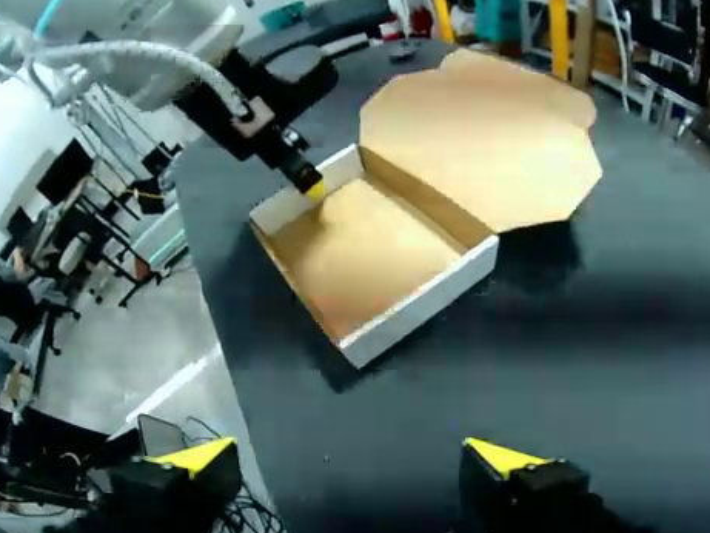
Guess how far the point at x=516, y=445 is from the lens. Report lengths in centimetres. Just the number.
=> 17.0
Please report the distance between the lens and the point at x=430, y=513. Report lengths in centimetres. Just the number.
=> 15.9
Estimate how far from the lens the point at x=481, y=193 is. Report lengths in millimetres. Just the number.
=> 242
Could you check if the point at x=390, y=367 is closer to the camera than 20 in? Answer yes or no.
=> Yes.
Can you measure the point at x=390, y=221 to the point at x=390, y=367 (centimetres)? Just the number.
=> 14.7
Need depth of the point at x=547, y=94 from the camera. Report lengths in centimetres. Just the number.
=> 23.7
